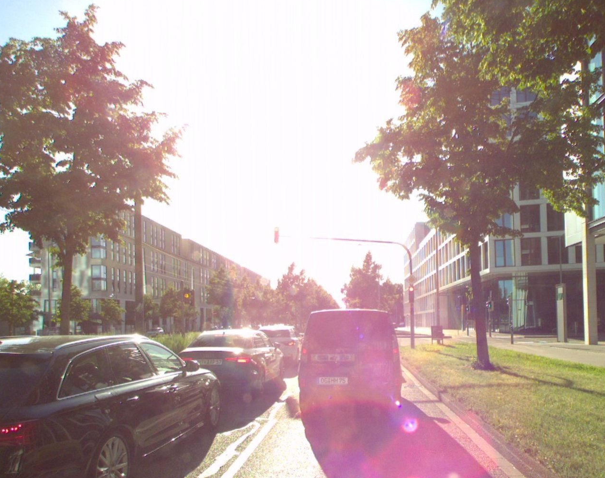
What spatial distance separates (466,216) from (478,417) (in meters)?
7.85

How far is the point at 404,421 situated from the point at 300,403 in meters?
2.08

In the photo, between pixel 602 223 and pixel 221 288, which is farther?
pixel 221 288

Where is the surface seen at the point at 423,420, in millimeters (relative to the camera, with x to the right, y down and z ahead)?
(1898, 2751, 6669)

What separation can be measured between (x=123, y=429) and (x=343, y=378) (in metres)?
3.94

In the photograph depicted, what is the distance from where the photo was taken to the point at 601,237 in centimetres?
2860

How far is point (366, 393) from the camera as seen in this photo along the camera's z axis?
23.4 ft

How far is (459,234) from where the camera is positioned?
1350 centimetres

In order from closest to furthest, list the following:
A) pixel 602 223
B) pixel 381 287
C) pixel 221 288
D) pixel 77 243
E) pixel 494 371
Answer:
pixel 494 371 → pixel 77 243 → pixel 602 223 → pixel 381 287 → pixel 221 288

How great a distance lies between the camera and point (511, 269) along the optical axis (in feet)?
153

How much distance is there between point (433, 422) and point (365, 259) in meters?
62.2

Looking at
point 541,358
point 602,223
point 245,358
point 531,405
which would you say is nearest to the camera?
point 531,405

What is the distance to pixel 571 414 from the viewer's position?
6.14 meters

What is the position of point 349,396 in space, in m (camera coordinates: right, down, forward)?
(0.78, 2.49, 7.14)

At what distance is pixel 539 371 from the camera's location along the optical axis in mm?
11791

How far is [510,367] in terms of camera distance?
13.1m

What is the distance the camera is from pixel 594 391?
8164 mm

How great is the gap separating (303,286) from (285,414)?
6156cm

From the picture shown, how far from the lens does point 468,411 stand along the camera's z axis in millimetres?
6753

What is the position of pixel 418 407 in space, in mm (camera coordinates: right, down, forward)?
(2111, 2956, 7759)

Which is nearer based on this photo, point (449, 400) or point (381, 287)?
point (449, 400)

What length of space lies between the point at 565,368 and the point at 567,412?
26.2 ft

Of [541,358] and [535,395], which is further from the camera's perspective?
[541,358]
